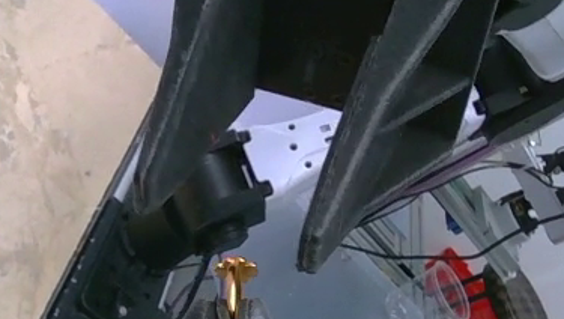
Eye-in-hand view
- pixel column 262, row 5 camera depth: 20.6cm
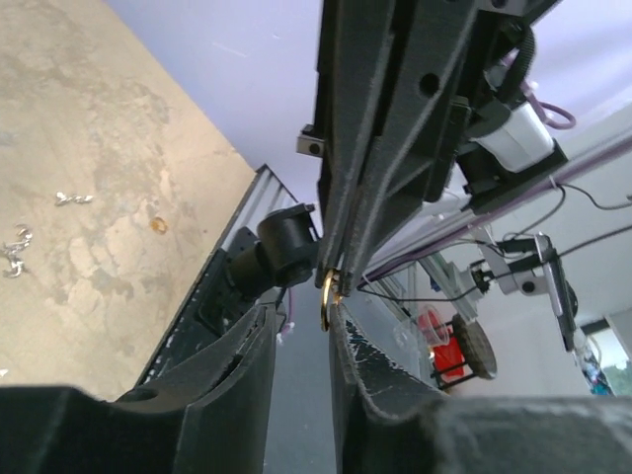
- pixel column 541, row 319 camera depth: 259.6cm
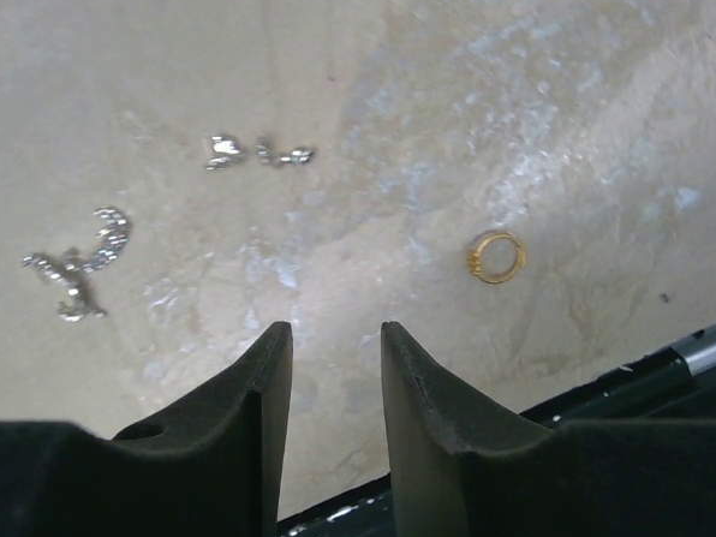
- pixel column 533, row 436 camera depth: 7.1cm
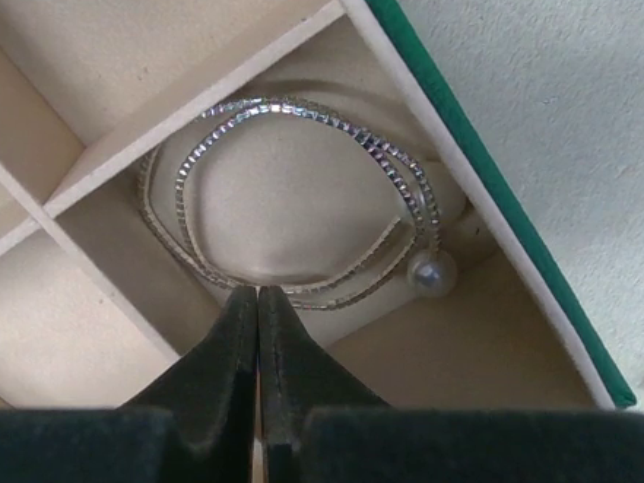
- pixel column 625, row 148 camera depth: 15.5cm
